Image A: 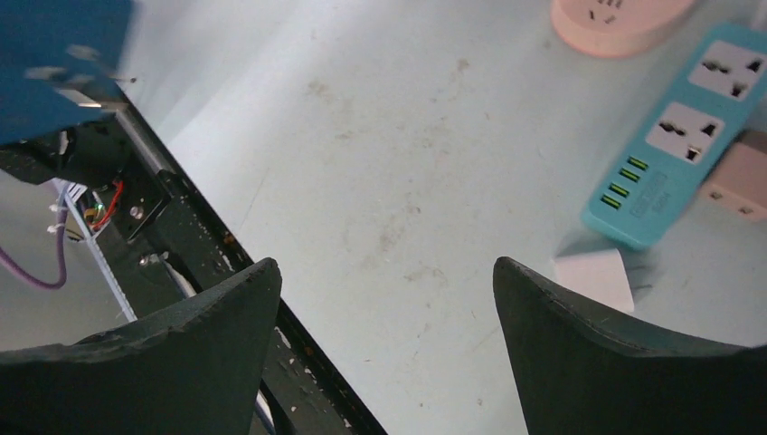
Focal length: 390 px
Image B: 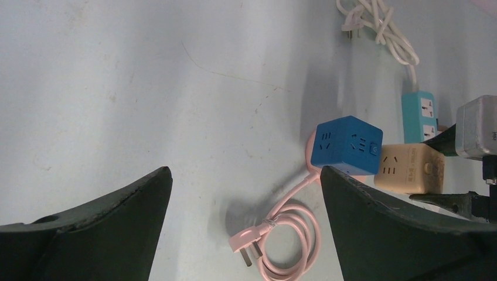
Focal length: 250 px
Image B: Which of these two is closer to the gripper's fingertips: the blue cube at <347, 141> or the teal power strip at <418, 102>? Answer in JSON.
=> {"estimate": "blue cube"}
